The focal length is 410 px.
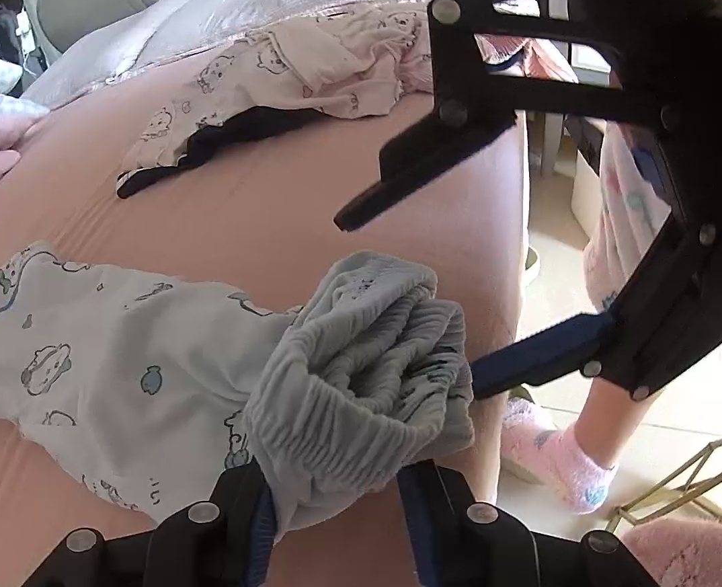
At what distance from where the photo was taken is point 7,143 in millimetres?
526

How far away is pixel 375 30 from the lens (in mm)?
254

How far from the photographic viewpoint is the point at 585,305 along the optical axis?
649mm

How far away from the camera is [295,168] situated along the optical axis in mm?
252

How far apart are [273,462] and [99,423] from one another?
8.5 centimetres

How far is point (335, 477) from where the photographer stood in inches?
3.13

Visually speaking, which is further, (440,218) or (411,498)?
(440,218)

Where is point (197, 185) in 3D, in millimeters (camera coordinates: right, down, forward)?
(-115, -78, 270)

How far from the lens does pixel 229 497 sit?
76mm

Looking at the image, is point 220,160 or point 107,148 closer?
point 220,160

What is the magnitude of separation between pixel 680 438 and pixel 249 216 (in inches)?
27.13

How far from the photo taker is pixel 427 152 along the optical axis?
4.11 inches

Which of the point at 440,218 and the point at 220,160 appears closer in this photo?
the point at 440,218

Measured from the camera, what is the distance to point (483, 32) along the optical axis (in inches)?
3.33

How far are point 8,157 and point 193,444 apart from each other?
77.7 centimetres

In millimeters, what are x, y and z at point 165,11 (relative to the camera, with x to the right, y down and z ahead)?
(-417, -637, 683)

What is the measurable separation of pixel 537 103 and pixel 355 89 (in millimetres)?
203

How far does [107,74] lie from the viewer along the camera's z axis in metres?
0.622

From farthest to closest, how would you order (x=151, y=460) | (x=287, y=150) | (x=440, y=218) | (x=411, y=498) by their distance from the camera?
1. (x=287, y=150)
2. (x=440, y=218)
3. (x=151, y=460)
4. (x=411, y=498)

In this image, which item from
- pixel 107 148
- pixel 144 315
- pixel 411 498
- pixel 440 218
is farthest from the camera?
pixel 107 148

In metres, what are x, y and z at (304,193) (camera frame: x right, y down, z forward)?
(-0.032, -0.058, 0.234)

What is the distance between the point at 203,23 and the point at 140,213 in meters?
0.506

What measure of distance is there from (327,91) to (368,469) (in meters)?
0.256
